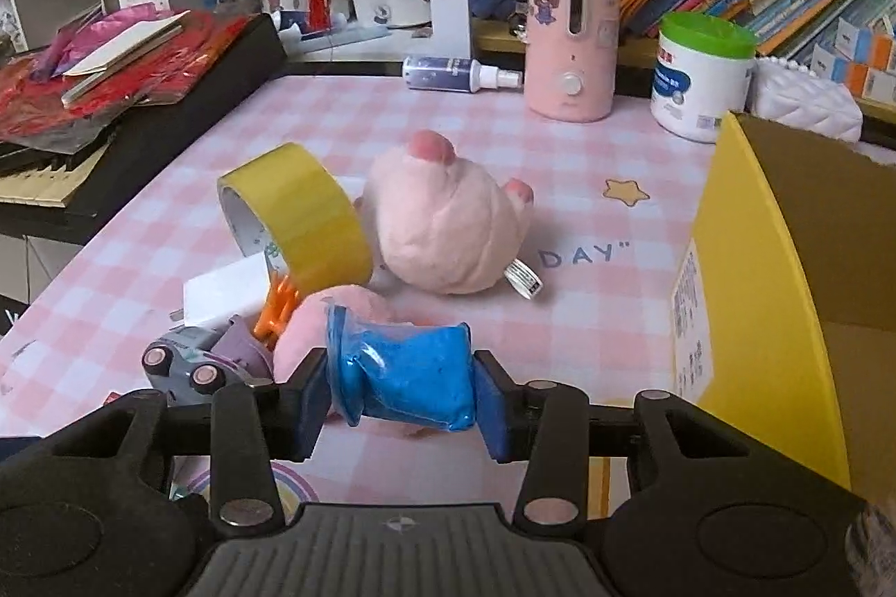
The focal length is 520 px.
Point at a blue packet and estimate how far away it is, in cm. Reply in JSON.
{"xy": [410, 376], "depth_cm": 12.5}
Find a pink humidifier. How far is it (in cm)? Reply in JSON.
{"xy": [569, 28], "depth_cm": 38.0}
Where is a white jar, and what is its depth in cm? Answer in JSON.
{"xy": [701, 77], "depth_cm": 36.0}
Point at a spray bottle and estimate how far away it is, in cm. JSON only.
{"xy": [458, 73], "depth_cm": 48.1}
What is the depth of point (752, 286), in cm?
14.3
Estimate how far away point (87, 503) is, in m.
0.05
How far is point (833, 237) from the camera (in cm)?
19.8
